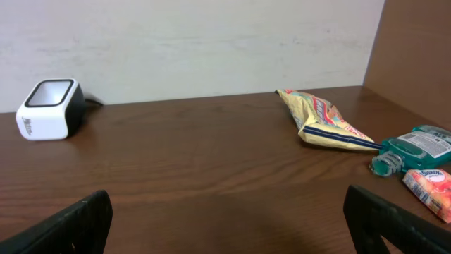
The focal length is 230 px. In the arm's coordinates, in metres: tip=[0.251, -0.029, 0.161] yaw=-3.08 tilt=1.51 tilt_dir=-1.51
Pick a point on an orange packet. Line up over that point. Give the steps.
Orange packet: at (431, 186)
Going straight down, the gripper lands: below the picture
Offset right in the picture ≈ 0.274 m
Offset up in the picture ≈ 0.163 m
Picture right, in the arm's axes = (cos(yaw), sin(yaw)) = (cos(-3.08), sin(-3.08)) = (-0.998, -0.062)
Picture up, in the arm's axes = (-sin(yaw), cos(yaw)) = (0.062, -0.998)
Move = offset right · picture right + offset up · picture up = 0.274 · (-0.998, -0.062) + 0.163 · (0.062, -0.998) = (-0.263, -0.180) m
Goal = tip + move = (0.251, -0.029) + (-0.263, -0.180) = (-0.012, -0.209) m
Length of the move = √((-0.263)² + (-0.180)²) = 0.319 m
Lined up before the move (within 0.02 m)? 0.319 ≥ 0.02, so no
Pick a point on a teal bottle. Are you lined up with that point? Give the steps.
Teal bottle: at (416, 149)
Going straight down, the gripper lands: below the picture
Offset right in the picture ≈ 0.302 m
Offset up in the picture ≈ 0.235 m
Picture right, in the arm's axes = (cos(yaw), sin(yaw)) = (cos(-3.08), sin(-3.08)) = (-0.998, -0.062)
Picture up, in the arm's axes = (-sin(yaw), cos(yaw)) = (0.062, -0.998)
Move = offset right · picture right + offset up · picture up = 0.302 · (-0.998, -0.062) + 0.235 · (0.062, -0.998) = (-0.287, -0.253) m
Goal = tip + move = (0.251, -0.029) + (-0.287, -0.253) = (-0.036, -0.282) m
Length of the move = √((-0.287)² + (-0.253)²) = 0.383 m
Lined up (within 0.02 m)? 0.383 ≥ 0.02, so no
